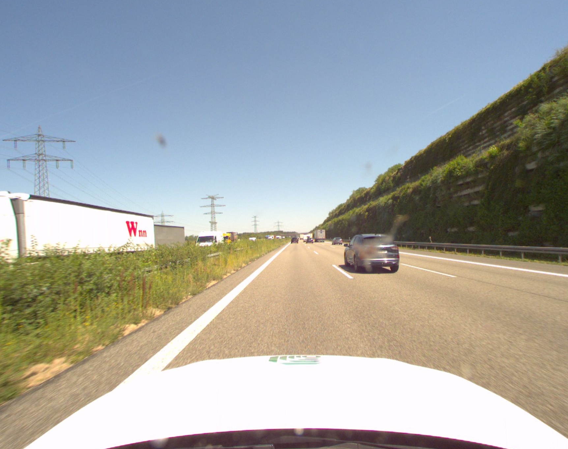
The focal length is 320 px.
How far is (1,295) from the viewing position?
180 inches

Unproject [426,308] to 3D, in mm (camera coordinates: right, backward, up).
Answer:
(2980, -6548, -1724)

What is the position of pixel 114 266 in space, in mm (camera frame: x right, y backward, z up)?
(-3864, -7362, -966)

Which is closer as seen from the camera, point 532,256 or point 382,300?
point 382,300

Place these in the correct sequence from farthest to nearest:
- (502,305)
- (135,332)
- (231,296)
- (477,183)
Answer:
(477,183), (231,296), (502,305), (135,332)

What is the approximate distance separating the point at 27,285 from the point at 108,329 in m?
1.34

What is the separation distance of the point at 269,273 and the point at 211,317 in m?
7.72

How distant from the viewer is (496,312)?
6.08m

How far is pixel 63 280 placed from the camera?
19.3 feet

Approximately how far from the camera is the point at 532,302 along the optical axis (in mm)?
6807

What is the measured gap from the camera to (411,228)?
4545cm

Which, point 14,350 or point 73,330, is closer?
point 14,350

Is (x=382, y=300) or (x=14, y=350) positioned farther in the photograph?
(x=382, y=300)

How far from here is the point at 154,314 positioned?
21.0 ft

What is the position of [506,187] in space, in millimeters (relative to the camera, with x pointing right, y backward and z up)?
(17695, -25077, 2887)

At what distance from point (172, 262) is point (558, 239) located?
22332 millimetres

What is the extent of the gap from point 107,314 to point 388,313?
5.36 meters

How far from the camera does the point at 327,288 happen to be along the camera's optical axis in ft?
30.7

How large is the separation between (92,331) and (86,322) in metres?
0.62

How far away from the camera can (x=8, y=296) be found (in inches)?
183

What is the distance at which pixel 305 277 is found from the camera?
12.1 meters

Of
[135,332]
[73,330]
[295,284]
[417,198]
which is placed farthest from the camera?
[417,198]

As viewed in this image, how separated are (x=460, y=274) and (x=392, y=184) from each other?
64.8 meters
